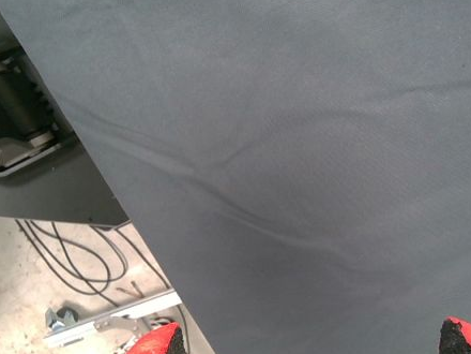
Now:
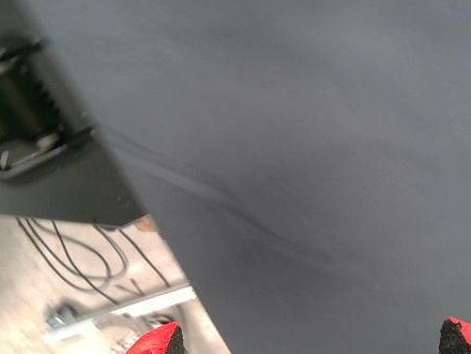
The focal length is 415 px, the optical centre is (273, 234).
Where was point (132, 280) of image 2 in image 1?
[132, 282]
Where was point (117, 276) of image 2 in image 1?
[117, 278]
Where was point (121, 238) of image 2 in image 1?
[120, 239]
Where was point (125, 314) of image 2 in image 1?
[126, 316]
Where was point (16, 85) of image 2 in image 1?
[8, 85]
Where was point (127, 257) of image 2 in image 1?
[127, 259]
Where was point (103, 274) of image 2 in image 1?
[103, 276]
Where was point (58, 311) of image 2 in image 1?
[60, 315]
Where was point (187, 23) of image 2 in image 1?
out of view
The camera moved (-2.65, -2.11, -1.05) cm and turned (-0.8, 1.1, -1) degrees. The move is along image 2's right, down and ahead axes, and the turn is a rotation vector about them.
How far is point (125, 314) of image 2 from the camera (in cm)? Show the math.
Match in image 1: (126, 316)
Lens distortion: small
With the camera's turn undone = (126, 316) rotated by (0.8, -1.1, 1) degrees = (116, 308)
Shift in x = 116 - 125 = -9 px, too small to triangulate
Depth ≈ 148.2 cm
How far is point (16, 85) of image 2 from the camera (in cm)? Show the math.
Match in image 1: (8, 85)
Lens distortion: small
With the camera's turn undone = (8, 85) rotated by (0.8, -1.1, 1) degrees = (-2, 72)
Shift in x = -2 - 16 = -18 px
Pixels from centre = -2 - 273 = -275 px
Depth = (focal length * move right - pixels from centre * move ahead) / shift = (415 * (-2.65) - (-275) * (-1.05)) / (-18) = (-1099.75 - 288.75) / (-18) = -1388.5 / (-18) = 77.1 cm
